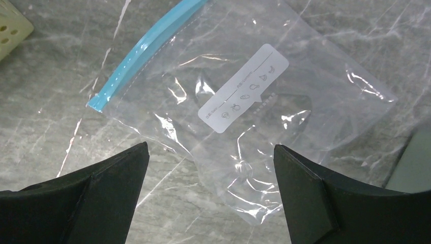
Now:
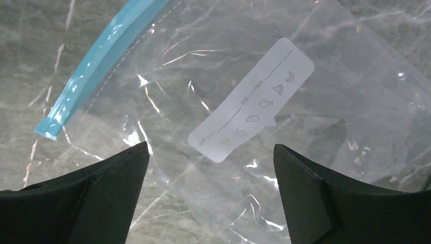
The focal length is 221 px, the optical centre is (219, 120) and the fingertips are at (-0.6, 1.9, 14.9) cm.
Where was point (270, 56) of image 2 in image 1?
[257, 56]
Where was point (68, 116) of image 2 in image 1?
[109, 99]
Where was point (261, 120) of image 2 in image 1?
[251, 98]
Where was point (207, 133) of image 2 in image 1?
[211, 109]
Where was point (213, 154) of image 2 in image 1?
[216, 125]
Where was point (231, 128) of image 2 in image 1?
[229, 103]
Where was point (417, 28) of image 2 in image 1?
[368, 43]
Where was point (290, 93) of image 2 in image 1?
[271, 80]
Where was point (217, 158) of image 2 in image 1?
[220, 129]
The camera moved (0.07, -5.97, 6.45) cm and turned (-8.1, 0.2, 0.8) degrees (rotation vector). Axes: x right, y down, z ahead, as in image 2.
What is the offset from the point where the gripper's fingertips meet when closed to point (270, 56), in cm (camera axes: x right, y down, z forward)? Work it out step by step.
Same point in image 1: (257, 56)
Lens distortion: small
Corrected for the turn = (257, 56) rotated by (8.1, -0.2, -0.8) degrees = (257, 20)
Shift in y = 20 − 56 = -36 px
Pixels from centre = 20 − 120 = -100 px
Depth = (focal length × move down − pixels from centre × move ahead) / shift = (221 × (-5.97) − (-100) × 6.45) / (-36) = (-1319.37 − (-645)) / (-36) = -674.37 / (-36) = 18.7 cm
Right of the camera = (x − centre x) × depth / focal length = (270 − 219) × 18.7 / 221 = 4.3 cm
Down from the camera = (y − centre y) × depth / focal length = (56 − 120) × 18.7 / 221 = -5.4 cm
Offset = (right, down, depth) − fingertips = (4.3, -5.4, 18.7) − (-0.6, 1.9, 14.9) = (4.9, -7.3, 3.8) cm
Would closing now pinch that exact spot? no
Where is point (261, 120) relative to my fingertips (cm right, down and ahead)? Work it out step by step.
Same point in image 1: (251, 98)
Lens distortion: small
Corrected for the turn = (251, 98) rotated by (8.1, -0.2, -0.8) degrees = (250, 65)
Shift in y = 65 − 120 = -55 px
Pixels from centre = 65 − 120 = -55 px
Depth = (focal length × move down − pixels from centre × move ahead) / shift = (221 × (-5.97) − (-55) × 6.45) / (-55) = (-1319.37 − (-354.75)) / (-55) = -964.62 / (-55) = 17.5 cm
Right of the camera = (x − centre x) × depth / focal length = (261 − 219) × 17.5 / 221 = 3.3 cm
Down from the camera = (y − centre y) × depth / focal length = (120 − 120) × 17.5 / 221 = 0.0 cm
Offset = (right, down, depth) − fingertips = (3.3, 0.0, 17.5) − (-0.6, 1.9, 14.9) = (3.9, -1.9, 2.6) cm
Would closing now pinch that exact spot? no
